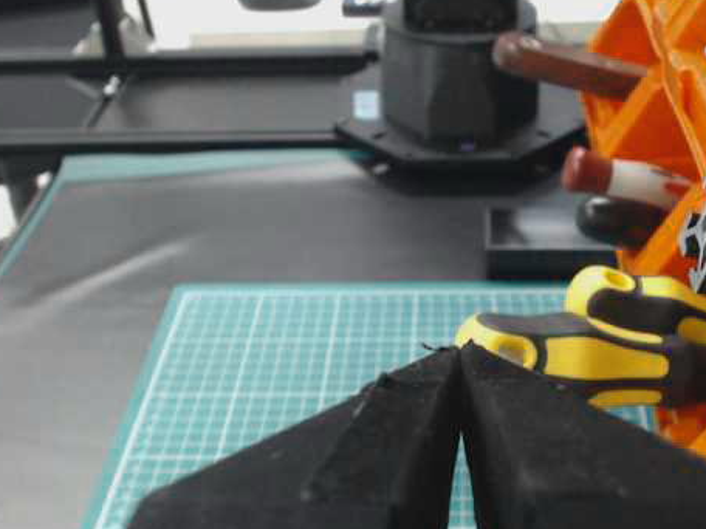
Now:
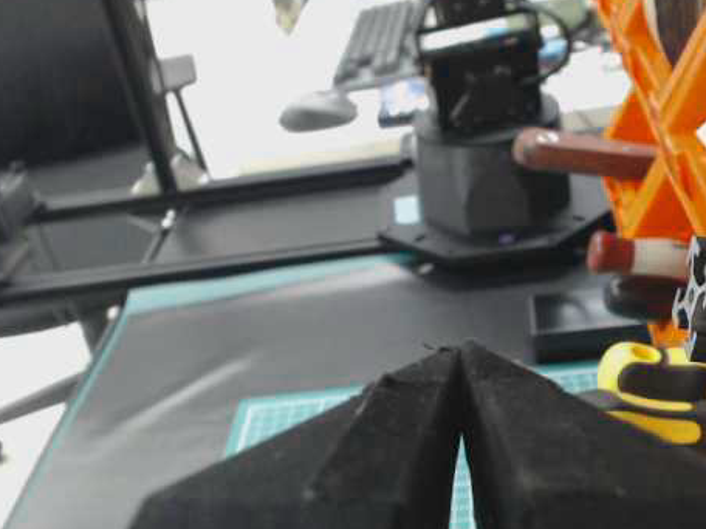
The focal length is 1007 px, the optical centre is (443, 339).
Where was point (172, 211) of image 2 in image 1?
[116, 77]
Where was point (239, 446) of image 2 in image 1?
[170, 336]
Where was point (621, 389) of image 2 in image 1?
[591, 314]
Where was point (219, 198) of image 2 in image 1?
[167, 70]
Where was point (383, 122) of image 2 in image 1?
[347, 11]
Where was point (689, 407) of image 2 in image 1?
[659, 340]
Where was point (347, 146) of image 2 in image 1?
[307, 30]
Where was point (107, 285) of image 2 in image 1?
[41, 149]
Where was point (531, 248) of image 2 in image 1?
[493, 159]
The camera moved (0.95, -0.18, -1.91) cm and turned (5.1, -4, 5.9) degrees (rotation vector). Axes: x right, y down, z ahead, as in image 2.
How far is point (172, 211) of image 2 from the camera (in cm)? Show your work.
Same point in image 1: (116, 77)
Lens distortion: small
Corrected for the turn = (116, 77) rotated by (-5.1, 4, -5.9) degrees = (177, 205)
Parallax in y = 205 − 211 = -6 px, too small to triangulate
Depth by eye ≈ 90.7 cm
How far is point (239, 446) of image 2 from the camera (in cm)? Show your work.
Same point in image 1: (170, 336)
Lens distortion: small
Corrected for the turn = (170, 336) rotated by (-5.1, 4, -5.9) degrees = (249, 449)
Parallax in x = 249 − 239 = 10 px
Pixels from centre = 249 − 443 = -194 px
Depth = (focal length × move right − pixels from centre × move ahead) / parallax = (1007 × 0.95 − (-194) × (-1.91)) / 10 = (956.65 − 370.54) / 10 = 586.11 / 10 = 58.6 cm
